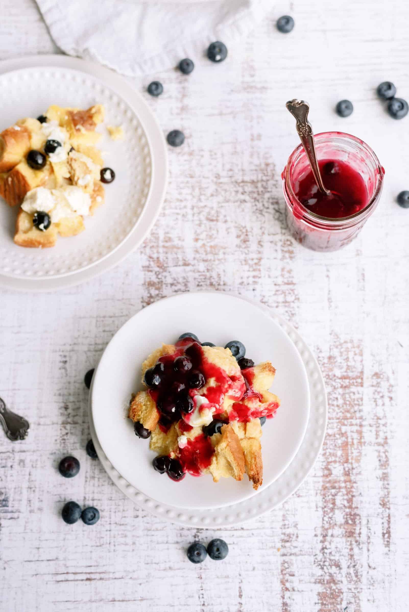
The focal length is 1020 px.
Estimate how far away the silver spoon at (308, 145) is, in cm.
71.7
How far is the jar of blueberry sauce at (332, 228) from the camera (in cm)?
74.8
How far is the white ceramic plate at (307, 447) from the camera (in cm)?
75.4
